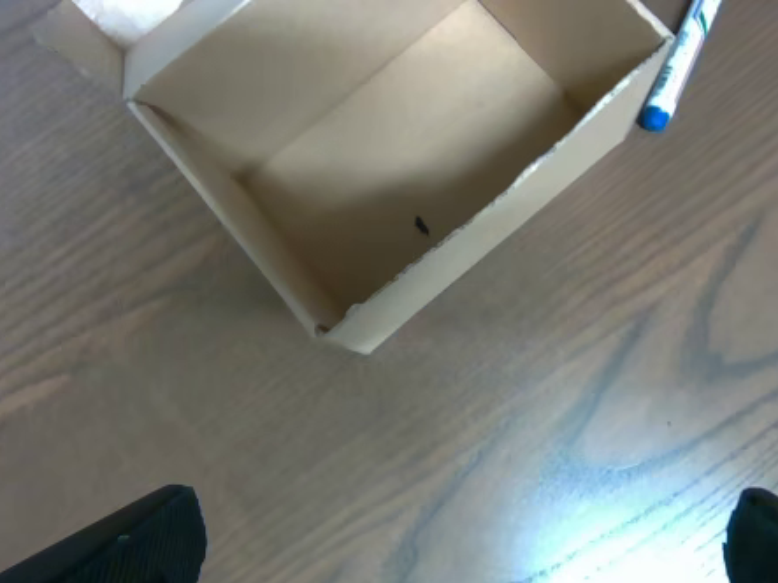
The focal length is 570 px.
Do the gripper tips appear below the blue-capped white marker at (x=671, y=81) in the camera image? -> Yes.
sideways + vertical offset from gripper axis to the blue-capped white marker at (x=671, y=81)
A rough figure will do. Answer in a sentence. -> Lining up the fingers on the blue-capped white marker at (x=671, y=81) means moving them 12 cm to the right and 5 cm up.
